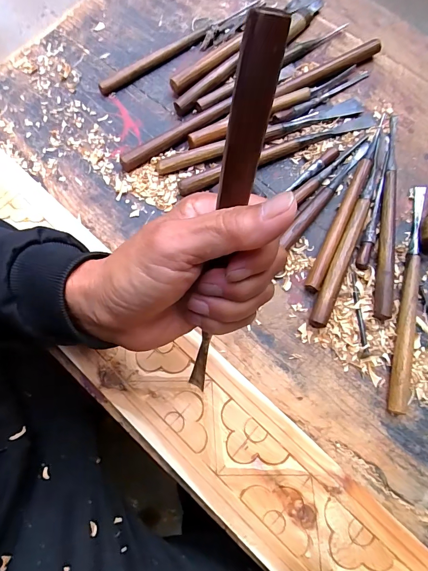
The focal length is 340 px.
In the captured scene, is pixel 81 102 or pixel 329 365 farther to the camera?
pixel 81 102

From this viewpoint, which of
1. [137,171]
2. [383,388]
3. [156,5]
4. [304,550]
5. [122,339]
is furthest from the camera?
[156,5]

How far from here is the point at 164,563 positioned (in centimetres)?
31.1

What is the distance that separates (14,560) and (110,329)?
27.8cm

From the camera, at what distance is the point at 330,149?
0.41 meters

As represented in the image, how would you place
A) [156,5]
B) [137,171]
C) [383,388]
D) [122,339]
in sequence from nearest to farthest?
[122,339] < [383,388] < [137,171] < [156,5]

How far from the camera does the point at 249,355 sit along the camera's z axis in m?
0.34

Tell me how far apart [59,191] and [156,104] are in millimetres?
166

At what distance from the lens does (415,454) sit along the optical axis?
1.048 ft

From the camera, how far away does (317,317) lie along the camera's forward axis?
0.34 metres

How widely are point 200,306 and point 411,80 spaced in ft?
1.45

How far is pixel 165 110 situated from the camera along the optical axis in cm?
43.7

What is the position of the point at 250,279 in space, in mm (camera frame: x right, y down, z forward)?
(21, -3, 196)

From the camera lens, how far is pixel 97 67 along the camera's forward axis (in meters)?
0.46

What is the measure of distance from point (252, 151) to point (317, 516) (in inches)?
11.20

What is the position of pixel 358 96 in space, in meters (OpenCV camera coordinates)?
(0.182, -0.237, 0.432)

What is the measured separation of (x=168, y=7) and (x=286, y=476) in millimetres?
595

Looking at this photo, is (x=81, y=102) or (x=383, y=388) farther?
(x=81, y=102)

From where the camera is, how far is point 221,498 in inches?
11.31

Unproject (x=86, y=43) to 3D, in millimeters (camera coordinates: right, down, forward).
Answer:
(-172, -327, 466)

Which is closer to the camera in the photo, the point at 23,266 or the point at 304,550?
the point at 23,266

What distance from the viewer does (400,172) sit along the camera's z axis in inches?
15.81

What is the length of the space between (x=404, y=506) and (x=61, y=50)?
657mm
